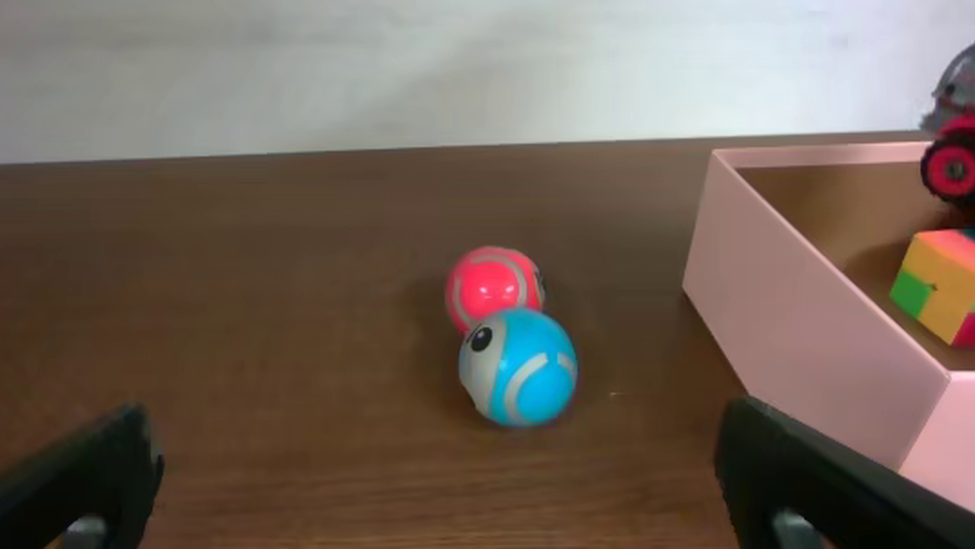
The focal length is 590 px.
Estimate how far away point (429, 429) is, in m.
0.305
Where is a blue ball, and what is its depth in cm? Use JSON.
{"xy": [516, 364], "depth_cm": 27.5}
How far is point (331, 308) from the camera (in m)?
0.395
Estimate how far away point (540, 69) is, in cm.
59.2
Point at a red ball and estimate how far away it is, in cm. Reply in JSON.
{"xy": [496, 277], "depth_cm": 33.1}
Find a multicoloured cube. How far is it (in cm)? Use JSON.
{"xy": [959, 279], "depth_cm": 33.2}
